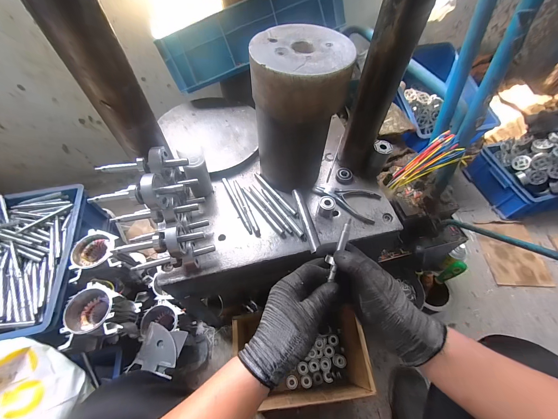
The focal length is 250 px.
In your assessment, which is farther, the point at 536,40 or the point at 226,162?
the point at 536,40

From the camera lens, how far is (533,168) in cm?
90.4

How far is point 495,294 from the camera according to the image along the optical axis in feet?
2.785

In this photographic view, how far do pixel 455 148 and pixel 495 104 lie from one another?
1.091 meters

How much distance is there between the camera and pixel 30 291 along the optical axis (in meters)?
0.560

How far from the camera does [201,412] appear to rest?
0.816ft

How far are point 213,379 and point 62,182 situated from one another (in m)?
1.228

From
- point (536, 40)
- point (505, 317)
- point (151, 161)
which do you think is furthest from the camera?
point (536, 40)

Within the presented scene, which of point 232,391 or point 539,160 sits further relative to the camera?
point 539,160

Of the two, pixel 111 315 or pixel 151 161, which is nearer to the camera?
pixel 151 161

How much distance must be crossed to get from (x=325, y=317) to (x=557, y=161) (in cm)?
96.8

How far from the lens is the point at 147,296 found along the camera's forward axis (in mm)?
714

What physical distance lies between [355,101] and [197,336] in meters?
0.762

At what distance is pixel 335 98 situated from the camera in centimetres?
34.6

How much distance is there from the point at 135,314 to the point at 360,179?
2.177ft

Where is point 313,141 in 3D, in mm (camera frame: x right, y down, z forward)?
(60, -119, 429)

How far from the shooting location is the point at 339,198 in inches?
19.67

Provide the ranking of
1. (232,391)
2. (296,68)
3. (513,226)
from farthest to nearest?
(513,226) → (296,68) → (232,391)

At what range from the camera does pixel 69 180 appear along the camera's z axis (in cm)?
107.0

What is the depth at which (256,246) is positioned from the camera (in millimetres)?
453

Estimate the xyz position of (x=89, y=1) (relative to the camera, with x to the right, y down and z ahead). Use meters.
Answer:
(-0.190, -0.209, 0.248)

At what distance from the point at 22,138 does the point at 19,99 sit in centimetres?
18.0

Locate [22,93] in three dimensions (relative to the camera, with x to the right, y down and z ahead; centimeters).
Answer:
(-82.7, -37.4, 79.6)
